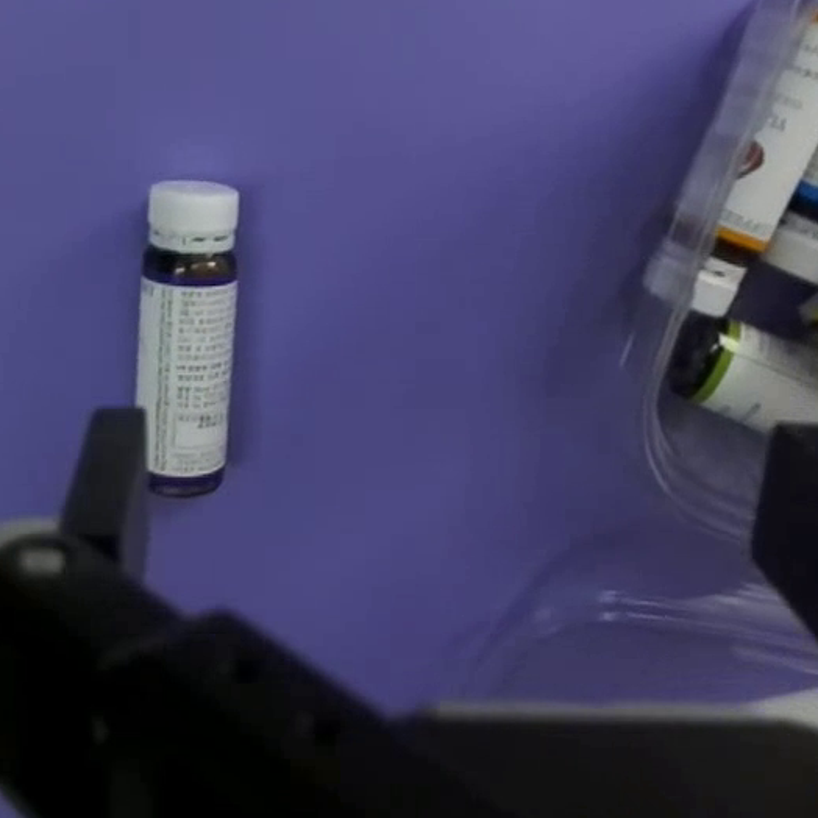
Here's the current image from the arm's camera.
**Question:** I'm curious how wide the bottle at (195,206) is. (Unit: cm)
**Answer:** 2.4 centimetres

